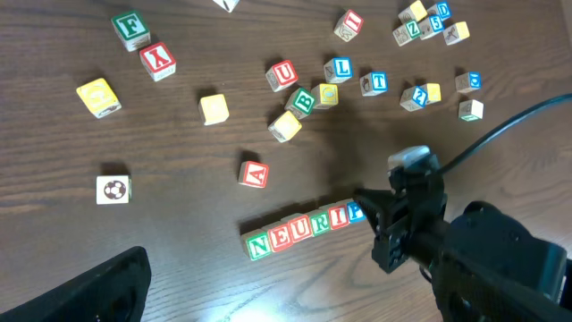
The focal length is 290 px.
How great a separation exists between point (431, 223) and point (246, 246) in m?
0.219

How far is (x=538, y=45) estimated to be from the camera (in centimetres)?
69.6

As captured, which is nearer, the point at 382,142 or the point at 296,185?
the point at 296,185

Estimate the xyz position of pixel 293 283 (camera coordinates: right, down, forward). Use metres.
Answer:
(0.008, 0.177, 0.418)

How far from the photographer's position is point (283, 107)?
1.417ft

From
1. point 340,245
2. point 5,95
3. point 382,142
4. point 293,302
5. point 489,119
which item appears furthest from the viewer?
point 489,119

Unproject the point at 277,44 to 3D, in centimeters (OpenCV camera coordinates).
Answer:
(-1.6, -17.6, 43.6)

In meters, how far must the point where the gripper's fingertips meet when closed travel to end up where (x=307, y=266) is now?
0.355

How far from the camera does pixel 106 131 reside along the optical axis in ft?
1.127

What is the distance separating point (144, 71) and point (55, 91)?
97 millimetres

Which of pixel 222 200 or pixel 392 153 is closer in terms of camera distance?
pixel 222 200

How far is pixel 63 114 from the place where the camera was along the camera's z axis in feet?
1.078

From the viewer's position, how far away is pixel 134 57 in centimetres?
36.1

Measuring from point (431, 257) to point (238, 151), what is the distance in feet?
0.868

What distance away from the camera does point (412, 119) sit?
52.6 cm

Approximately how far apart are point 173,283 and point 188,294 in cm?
2.3

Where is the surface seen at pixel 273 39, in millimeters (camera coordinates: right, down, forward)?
(-23, -182, 434)

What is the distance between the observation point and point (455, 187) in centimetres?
55.5

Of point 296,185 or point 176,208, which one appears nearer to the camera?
point 176,208

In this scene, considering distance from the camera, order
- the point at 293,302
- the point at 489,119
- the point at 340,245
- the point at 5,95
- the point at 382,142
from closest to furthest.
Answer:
1. the point at 5,95
2. the point at 293,302
3. the point at 340,245
4. the point at 382,142
5. the point at 489,119

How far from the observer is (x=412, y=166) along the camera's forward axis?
0.956 feet

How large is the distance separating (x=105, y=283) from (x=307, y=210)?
14.46 inches

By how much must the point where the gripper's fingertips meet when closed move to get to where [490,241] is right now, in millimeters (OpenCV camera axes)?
(151, 26, 118)

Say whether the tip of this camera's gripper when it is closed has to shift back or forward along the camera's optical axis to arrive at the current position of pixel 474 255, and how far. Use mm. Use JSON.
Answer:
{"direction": "forward", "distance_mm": 118}

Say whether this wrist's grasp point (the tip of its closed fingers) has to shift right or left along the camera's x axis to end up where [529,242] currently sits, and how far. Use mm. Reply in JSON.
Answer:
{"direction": "right", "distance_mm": 171}

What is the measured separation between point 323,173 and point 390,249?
0.166 metres

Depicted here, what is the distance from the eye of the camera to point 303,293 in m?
0.422
